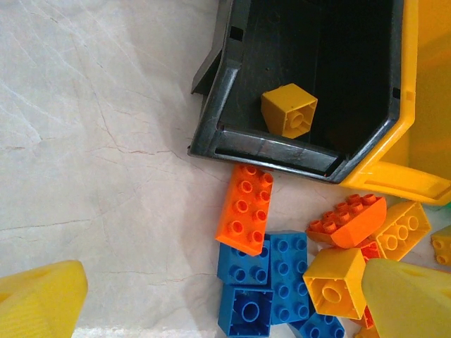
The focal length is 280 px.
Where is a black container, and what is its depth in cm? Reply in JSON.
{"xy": [335, 48], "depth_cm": 23.2}
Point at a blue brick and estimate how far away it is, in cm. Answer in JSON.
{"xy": [244, 309], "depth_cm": 19.2}
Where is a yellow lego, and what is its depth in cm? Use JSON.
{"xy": [289, 107], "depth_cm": 20.3}
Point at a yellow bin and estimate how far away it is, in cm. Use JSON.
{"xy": [423, 144], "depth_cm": 26.9}
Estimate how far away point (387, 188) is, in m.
0.224
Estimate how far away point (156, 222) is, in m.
0.193
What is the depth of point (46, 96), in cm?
17.7
